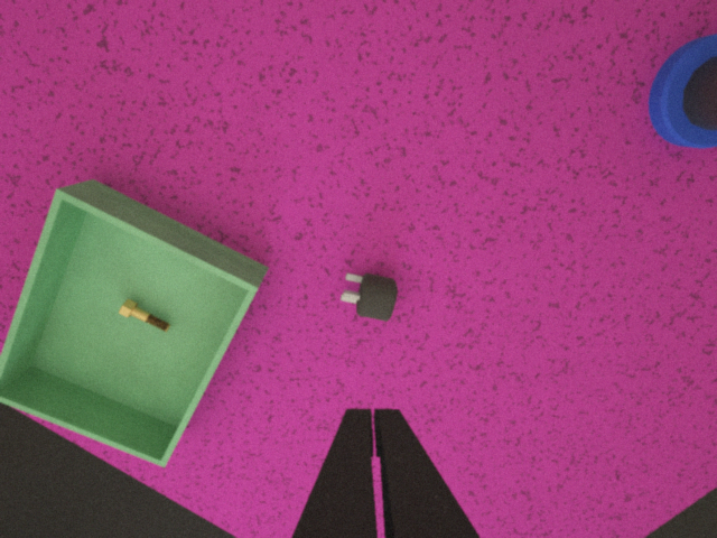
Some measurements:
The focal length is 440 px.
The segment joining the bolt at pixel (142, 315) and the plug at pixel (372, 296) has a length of 22.6 cm.
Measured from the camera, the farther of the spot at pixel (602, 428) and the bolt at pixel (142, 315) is the spot at pixel (602, 428).
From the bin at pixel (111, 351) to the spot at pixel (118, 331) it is 2.6 cm.
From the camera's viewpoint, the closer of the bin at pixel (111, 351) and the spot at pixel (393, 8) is the spot at pixel (393, 8).
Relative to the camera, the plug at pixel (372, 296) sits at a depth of 40.1 cm.
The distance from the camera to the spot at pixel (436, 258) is 43.2 cm.
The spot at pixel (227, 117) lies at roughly 38.6 cm from the camera.
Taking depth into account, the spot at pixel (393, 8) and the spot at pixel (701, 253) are 37.2 cm apart.
